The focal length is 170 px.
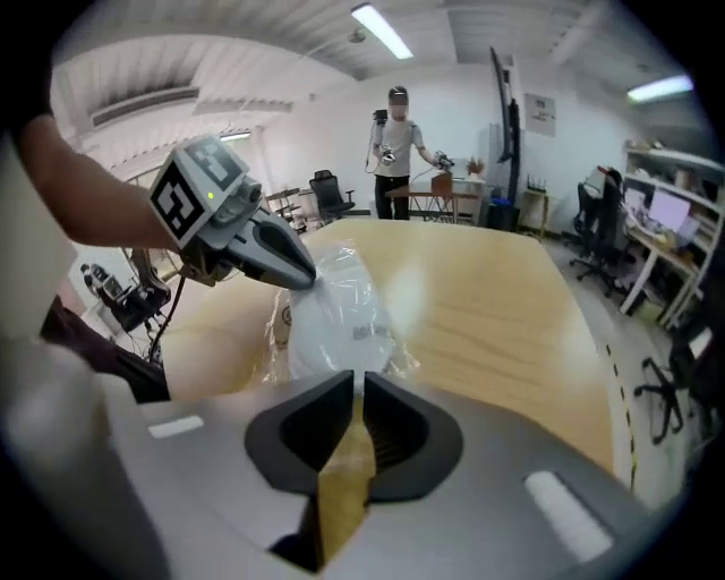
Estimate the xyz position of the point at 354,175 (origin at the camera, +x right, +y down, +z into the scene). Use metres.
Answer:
(-0.145, -2.278, 3.076)

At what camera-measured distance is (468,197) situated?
34.67 inches

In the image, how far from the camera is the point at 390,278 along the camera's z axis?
0.26 m

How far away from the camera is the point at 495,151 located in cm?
138.9

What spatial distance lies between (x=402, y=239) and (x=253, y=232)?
30.5 cm

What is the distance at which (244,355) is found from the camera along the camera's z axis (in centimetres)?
16.6

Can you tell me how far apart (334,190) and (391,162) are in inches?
61.98

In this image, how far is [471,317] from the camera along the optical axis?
0.558 feet

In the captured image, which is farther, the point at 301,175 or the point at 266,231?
the point at 301,175

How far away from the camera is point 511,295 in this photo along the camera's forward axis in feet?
0.61

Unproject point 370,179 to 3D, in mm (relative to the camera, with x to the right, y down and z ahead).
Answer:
(188, -2096, 2974)

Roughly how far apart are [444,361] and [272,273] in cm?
17.7

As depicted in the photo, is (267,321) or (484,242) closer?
(267,321)

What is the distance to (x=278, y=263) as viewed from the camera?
15.3cm

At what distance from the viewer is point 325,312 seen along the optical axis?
0.16m

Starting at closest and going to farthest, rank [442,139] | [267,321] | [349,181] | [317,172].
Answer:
1. [267,321]
2. [442,139]
3. [317,172]
4. [349,181]

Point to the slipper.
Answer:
(334,313)

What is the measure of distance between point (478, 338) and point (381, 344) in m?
0.10
